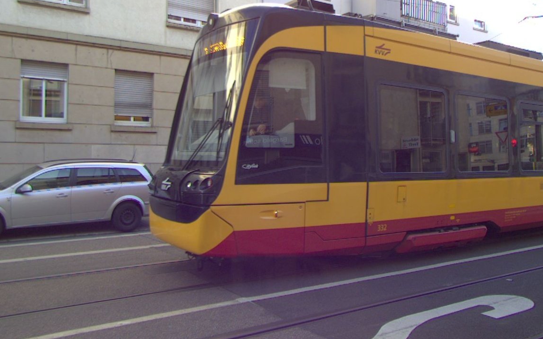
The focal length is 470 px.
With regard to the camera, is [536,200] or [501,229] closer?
[536,200]

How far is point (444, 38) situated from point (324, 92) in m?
2.24

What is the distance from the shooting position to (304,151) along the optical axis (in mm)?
5807

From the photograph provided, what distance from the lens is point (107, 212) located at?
1019 centimetres

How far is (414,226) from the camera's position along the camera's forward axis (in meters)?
6.93

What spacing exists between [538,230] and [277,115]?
628 cm

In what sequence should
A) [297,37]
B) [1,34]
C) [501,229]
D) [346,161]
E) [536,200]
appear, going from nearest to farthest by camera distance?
[297,37]
[346,161]
[536,200]
[501,229]
[1,34]

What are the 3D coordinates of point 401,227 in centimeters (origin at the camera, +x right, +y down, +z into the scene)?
(184, 79, 664)

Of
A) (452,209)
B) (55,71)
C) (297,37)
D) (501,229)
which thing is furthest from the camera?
(55,71)

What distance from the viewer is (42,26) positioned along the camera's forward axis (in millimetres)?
12684

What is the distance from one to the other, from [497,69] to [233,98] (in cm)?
450

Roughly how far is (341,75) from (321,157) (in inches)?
41.1

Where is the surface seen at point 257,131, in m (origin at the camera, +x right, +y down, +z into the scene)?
(-0.16, -0.44, 5.56)

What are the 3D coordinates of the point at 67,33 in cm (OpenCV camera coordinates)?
(-572, -367, 1302)

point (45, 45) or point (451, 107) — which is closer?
point (451, 107)

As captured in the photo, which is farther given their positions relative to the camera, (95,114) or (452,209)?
(95,114)

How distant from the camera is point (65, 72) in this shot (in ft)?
43.3

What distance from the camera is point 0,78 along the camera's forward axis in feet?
40.3

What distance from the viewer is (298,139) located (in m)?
6.13

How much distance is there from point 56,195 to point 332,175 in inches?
248

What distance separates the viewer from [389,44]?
6.43 meters

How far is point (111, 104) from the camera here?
14.1m

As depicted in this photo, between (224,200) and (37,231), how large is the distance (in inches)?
236
